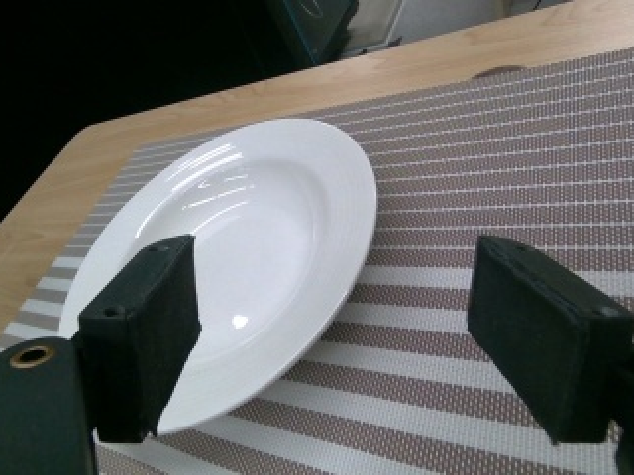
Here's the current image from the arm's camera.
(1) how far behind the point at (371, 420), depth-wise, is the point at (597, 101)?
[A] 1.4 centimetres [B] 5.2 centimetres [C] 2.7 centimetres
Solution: [B] 5.2 centimetres
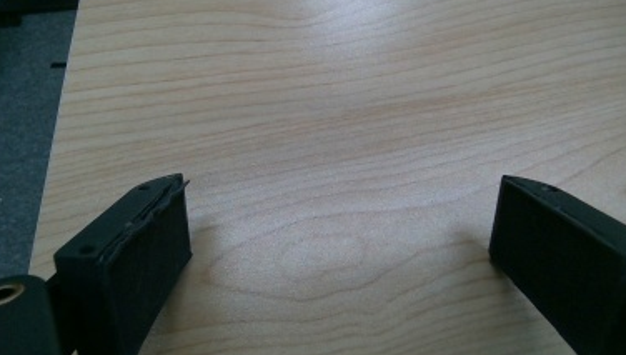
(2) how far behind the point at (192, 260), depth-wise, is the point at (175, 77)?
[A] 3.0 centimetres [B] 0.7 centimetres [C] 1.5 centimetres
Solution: [A] 3.0 centimetres
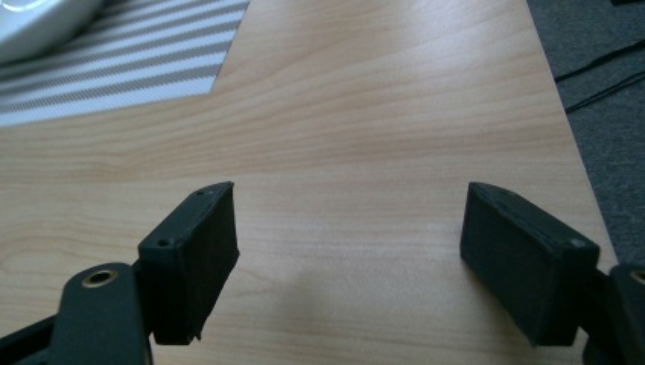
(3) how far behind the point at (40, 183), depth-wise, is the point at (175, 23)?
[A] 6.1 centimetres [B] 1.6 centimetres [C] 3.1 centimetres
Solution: [A] 6.1 centimetres
